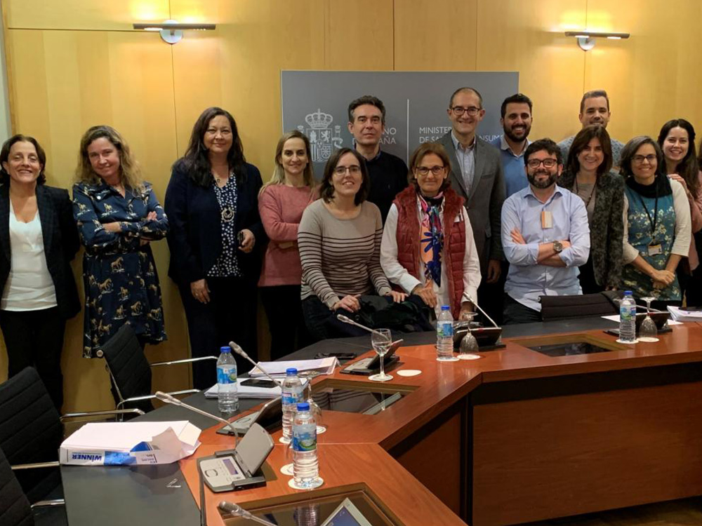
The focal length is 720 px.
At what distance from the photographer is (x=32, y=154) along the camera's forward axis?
12.2ft

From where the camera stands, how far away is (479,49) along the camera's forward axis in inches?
183

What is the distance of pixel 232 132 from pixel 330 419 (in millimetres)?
2240

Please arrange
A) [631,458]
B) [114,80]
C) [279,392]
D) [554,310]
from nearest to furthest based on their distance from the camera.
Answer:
[279,392] → [631,458] → [554,310] → [114,80]

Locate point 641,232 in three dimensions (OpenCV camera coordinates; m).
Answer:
(1.60, -0.17, 3.89)

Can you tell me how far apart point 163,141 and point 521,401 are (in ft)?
8.82

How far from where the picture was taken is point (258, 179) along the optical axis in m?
4.18

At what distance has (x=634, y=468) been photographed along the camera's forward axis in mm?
2890

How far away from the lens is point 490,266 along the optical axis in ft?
14.0

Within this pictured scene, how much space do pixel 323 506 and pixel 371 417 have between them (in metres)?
0.55

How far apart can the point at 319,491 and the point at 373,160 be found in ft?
8.92

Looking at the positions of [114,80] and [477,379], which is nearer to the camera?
[477,379]

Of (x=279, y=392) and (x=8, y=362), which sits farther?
(x=8, y=362)

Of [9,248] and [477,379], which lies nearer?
[477,379]

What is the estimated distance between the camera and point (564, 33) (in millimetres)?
4791

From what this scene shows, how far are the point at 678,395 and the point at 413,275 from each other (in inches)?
54.3

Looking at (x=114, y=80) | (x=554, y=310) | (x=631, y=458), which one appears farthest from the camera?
(x=114, y=80)

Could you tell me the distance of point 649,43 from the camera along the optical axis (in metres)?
4.97

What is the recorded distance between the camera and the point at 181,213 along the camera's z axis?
4.04 metres

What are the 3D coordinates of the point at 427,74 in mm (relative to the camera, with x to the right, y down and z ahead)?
(486, -1199, 4549)

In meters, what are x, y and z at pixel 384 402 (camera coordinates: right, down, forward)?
(0.11, 0.47, 2.41)

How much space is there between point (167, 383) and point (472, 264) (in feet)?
6.86

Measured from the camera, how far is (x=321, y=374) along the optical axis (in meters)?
2.64
